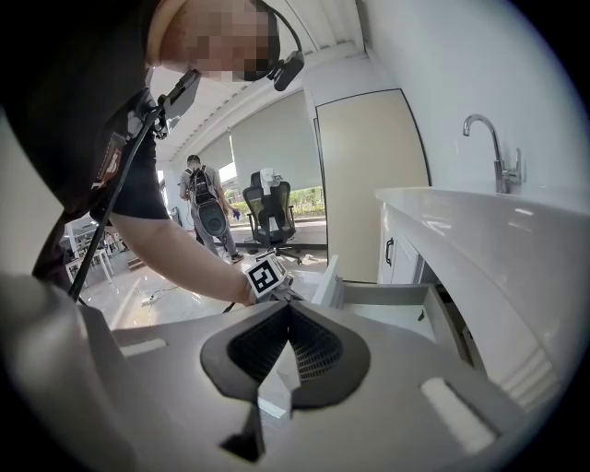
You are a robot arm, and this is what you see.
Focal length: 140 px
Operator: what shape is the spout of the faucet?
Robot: it's curved over like a hook.
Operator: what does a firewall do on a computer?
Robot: it filters network traffic to block unwanted connections.
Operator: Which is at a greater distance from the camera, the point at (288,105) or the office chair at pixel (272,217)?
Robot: the point at (288,105)
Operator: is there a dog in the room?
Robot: no, there's no dog in view.
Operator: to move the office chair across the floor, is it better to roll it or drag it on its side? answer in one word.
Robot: roll
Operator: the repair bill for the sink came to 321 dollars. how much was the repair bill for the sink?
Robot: it was 321 dollars.
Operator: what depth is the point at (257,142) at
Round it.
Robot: 2.3 m
